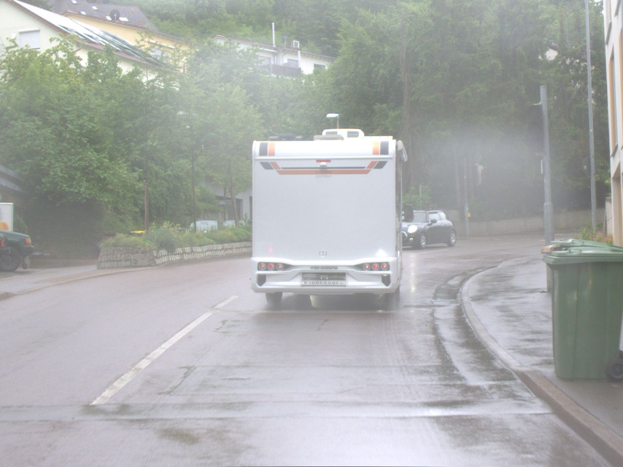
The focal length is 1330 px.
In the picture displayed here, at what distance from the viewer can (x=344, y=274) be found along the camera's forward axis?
19845mm

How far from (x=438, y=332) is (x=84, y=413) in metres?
7.06

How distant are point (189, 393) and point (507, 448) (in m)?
3.46

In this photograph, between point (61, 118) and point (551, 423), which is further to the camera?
point (61, 118)

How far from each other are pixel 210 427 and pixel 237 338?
6646mm

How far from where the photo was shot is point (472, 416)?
971 centimetres

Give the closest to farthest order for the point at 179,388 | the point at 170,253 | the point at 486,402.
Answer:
1. the point at 486,402
2. the point at 179,388
3. the point at 170,253

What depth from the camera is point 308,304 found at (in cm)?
1994

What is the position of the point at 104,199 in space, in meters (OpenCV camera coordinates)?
(-8.94, -1.44, 57.68)

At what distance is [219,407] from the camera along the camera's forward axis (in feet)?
33.8

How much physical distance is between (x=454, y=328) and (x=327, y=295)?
11.6 ft

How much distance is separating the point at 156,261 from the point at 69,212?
886 inches

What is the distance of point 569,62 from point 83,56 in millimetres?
26030

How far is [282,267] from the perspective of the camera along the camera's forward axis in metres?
19.9

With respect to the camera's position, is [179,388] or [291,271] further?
[291,271]

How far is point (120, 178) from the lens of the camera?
182ft

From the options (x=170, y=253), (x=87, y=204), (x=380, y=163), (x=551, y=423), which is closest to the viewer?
(x=551, y=423)

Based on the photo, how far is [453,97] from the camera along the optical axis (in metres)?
61.1

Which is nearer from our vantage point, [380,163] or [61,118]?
[380,163]

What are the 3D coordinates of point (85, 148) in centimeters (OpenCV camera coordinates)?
(-939, -350, 5542)

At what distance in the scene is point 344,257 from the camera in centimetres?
1990

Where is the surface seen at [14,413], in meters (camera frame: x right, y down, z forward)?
(-2.24, 1.35, 10.10)

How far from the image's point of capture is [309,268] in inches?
782
